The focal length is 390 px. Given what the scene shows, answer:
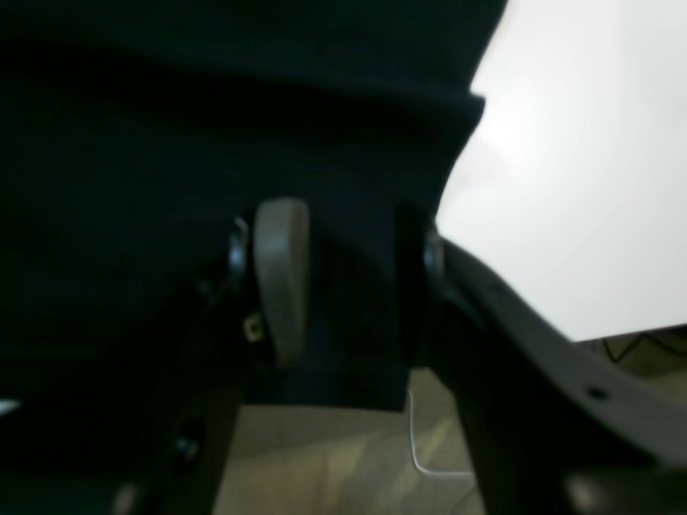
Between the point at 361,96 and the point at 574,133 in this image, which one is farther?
the point at 574,133

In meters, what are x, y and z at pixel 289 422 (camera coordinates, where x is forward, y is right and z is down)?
(0.927, -0.127, 0.390)

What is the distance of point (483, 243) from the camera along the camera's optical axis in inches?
6.11

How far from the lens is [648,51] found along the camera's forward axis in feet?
0.53

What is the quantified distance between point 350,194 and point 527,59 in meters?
0.09

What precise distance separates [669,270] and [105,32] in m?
0.23

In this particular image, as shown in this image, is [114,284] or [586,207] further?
[586,207]

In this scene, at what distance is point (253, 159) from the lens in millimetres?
122

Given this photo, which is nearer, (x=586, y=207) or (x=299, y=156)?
(x=299, y=156)

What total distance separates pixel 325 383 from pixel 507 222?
0.311 feet

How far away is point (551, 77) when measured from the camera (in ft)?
0.50

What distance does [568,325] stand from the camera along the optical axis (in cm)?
16.8

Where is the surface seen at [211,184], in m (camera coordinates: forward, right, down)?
(0.121, -0.041, -0.022)

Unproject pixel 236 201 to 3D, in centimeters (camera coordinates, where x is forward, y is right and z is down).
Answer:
(12.3, -3.3, -1.7)

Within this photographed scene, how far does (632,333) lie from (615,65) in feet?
0.39

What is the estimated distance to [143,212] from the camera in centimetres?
11.7

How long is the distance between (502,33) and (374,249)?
9.8cm

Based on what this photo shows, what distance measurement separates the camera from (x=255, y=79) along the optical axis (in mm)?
113

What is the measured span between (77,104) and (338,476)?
3.426 ft

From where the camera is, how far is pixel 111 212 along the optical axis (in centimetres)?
11.5

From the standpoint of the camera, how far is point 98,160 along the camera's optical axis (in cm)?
11.3
